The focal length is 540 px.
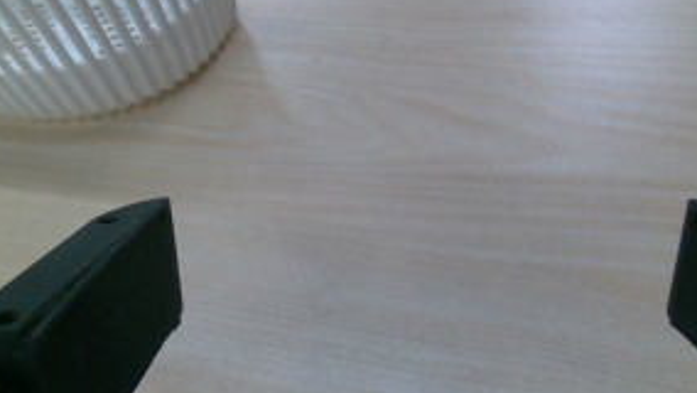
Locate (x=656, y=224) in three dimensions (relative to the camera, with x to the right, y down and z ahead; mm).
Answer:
(103, 9, 172)

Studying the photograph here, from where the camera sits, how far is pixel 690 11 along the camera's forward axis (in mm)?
235

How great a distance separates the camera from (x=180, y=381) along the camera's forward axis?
0.532 feet

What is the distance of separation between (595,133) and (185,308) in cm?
16.1

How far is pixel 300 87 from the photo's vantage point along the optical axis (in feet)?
0.770

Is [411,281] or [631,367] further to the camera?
[411,281]

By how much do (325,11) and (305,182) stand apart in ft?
0.361

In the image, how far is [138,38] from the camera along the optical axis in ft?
0.697

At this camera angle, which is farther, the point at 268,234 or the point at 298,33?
the point at 298,33

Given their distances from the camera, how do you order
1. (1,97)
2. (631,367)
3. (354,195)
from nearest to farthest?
1. (631,367)
2. (354,195)
3. (1,97)

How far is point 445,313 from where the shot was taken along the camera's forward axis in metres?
0.164

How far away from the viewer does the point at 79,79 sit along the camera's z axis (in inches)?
8.45

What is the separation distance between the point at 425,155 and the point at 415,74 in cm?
4.7

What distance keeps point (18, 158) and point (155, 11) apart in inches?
3.41

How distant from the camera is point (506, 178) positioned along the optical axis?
0.191 meters

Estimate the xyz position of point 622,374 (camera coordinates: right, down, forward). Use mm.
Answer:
(77, 50, 146)

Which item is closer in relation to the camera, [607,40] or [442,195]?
[442,195]

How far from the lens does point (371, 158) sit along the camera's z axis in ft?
0.673

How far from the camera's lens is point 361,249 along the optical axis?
181 mm

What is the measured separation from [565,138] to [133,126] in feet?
0.584

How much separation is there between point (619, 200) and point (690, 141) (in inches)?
1.63

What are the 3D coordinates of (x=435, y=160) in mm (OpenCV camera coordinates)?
(33, -14, 201)

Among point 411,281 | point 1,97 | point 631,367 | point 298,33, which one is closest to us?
point 631,367
